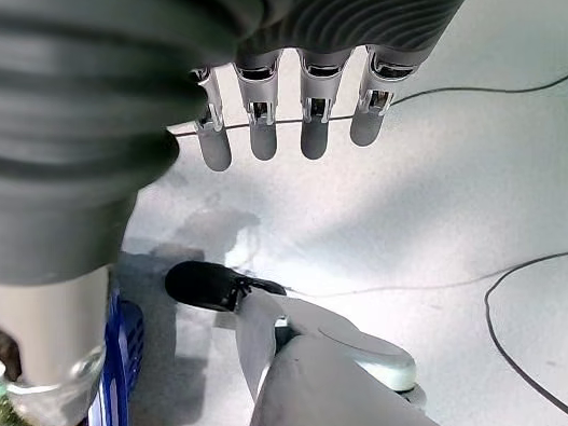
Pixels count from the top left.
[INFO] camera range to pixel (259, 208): 61 cm
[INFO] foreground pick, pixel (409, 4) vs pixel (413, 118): pixel (409, 4)
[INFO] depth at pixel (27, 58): 4 cm
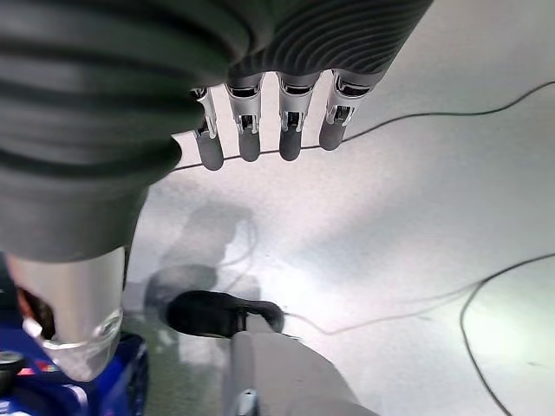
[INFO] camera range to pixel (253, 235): 54 cm
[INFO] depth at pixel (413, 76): 62 cm
